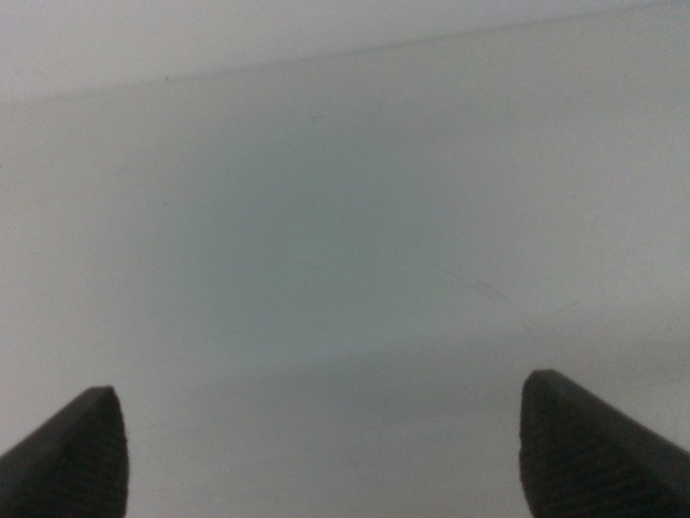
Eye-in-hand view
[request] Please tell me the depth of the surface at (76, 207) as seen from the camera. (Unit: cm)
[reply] 43.8 cm
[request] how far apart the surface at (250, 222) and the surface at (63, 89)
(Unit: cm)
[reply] 29.5 cm
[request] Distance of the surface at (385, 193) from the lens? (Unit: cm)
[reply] 42.8 cm
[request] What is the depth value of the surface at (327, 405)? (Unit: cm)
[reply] 29.1 cm
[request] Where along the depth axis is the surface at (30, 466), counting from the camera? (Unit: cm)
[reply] 8.5 cm
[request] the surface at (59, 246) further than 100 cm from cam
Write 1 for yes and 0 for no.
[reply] 0
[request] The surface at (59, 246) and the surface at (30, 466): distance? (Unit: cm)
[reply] 34.8 cm
